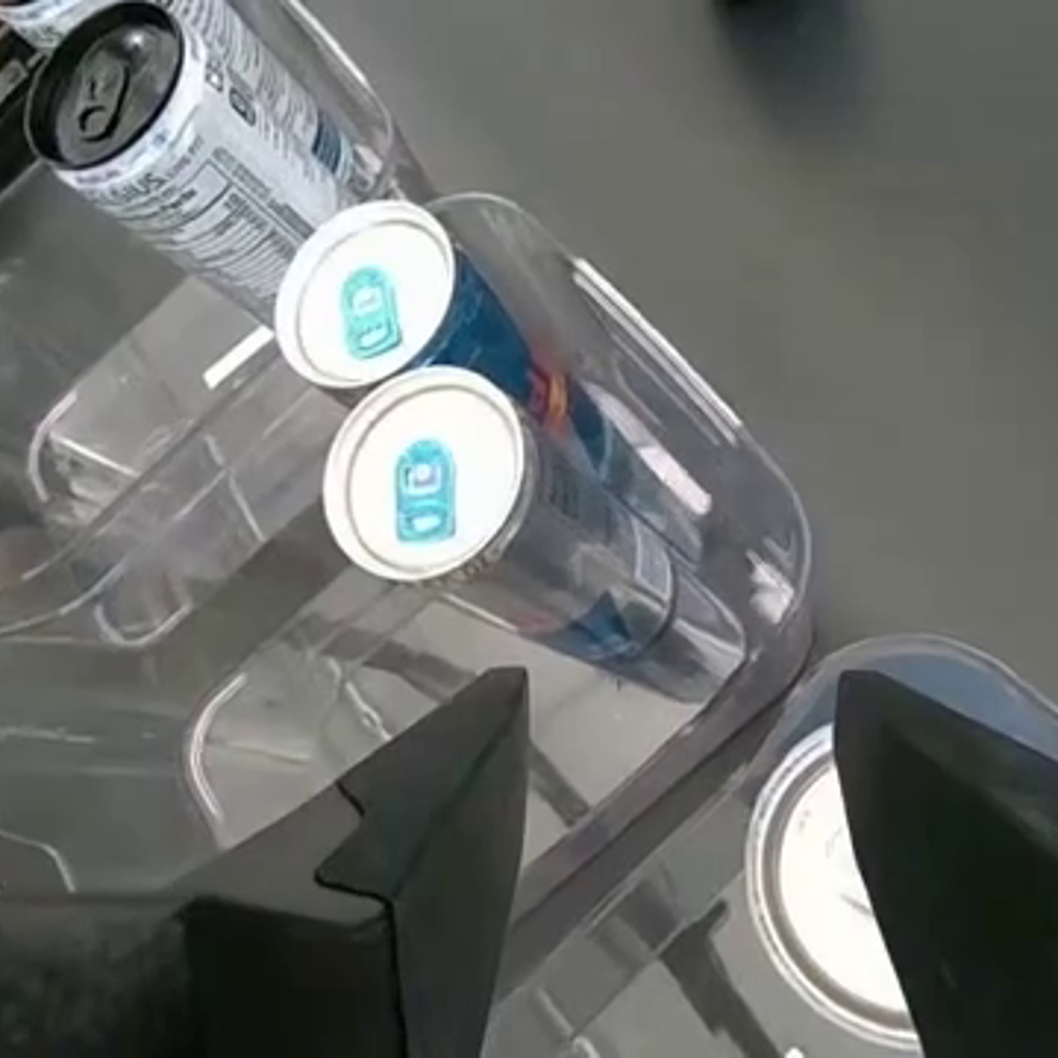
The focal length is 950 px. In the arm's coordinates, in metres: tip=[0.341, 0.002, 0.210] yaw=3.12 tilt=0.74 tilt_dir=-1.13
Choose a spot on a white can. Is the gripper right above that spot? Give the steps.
White can: at (160, 136)
Spot straight below the gripper: (819, 749)
Gap right in the image ≈ -0.158 m
Gap up in the image ≈ 0.163 m
Image right, in the arm's axes = (cos(yaw), sin(yaw)) = (cos(3.12), sin(3.12)) = (-1.000, 0.022)
Image up, in the arm's axes = (-sin(yaw), cos(yaw)) = (-0.022, -1.000)
Move = gap right × image right + gap up × image up = -0.158 × (-1.000, 0.022) + 0.163 × (-0.022, -1.000) = (0.154, -0.166) m
Target = tip + move = (0.341, 0.002) + (0.154, -0.166) = (0.495, -0.164) m
Distance to move = √(0.154² + (-0.166)²) = 0.226 m
Lined up (within 0.02 m)? 0.226 ≥ 0.02, so no
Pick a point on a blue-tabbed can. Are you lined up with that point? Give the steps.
Blue-tabbed can: at (389, 307)
Spot straight below the gripper: (819, 749)
Gap right in the image ≈ -0.095 m
Gap up in the image ≈ 0.109 m
Image right, in the arm's axes = (cos(yaw), sin(yaw)) = (cos(3.12), sin(3.12)) = (-1.000, 0.022)
Image up, in the arm's axes = (-sin(yaw), cos(yaw)) = (-0.022, -1.000)
Move = gap right × image right + gap up × image up = -0.095 × (-1.000, 0.022) + 0.109 × (-0.022, -1.000) = (0.093, -0.111) m
Target = tip + move = (0.341, 0.002) + (0.093, -0.111) = (0.434, -0.109) m
Distance to move = √(0.093² + (-0.111)²) = 0.145 m
Lined up (within 0.02 m)? 0.145 ≥ 0.02, so no
